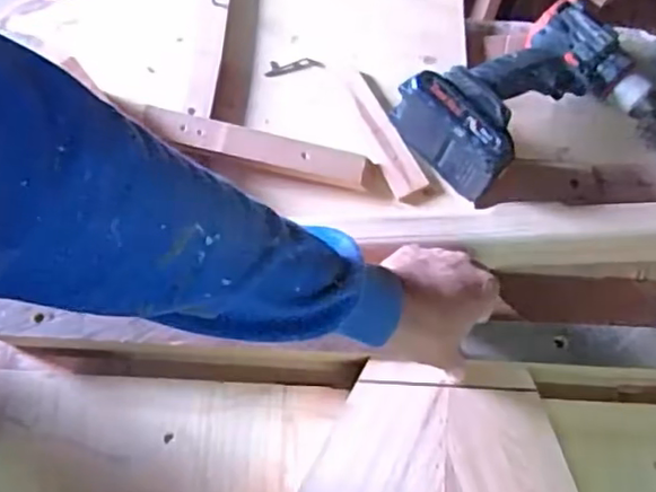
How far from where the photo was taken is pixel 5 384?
572 millimetres

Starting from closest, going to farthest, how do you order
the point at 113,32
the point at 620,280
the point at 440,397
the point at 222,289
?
the point at 222,289
the point at 440,397
the point at 620,280
the point at 113,32

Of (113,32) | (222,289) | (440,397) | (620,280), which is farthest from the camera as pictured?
(113,32)

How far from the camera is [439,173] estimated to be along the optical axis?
64.8 cm

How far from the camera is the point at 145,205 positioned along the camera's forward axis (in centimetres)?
35.2

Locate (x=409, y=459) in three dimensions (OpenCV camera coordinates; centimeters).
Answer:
(6.3, 16.5, 53.6)

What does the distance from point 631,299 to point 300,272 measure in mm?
368

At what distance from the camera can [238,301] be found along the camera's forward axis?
1.324 ft

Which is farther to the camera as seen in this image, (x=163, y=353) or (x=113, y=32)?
(x=113, y=32)

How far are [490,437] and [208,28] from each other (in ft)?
1.553

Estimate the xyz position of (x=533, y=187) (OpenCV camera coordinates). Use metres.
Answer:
(0.199, -0.057, 0.665)

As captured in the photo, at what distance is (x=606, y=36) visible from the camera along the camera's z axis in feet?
2.143

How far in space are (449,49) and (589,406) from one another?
377mm

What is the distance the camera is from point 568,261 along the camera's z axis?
601mm

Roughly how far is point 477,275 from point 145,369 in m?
0.301

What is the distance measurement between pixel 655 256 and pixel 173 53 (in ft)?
1.637

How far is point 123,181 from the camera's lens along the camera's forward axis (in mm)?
344

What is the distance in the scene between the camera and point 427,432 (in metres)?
0.541

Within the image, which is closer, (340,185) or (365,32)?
(340,185)

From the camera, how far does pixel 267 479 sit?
55.8 centimetres

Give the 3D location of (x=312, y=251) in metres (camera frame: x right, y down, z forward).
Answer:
(-0.010, 0.003, 0.428)

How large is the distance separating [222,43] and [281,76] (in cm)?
7.1

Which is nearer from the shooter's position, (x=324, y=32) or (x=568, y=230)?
(x=568, y=230)
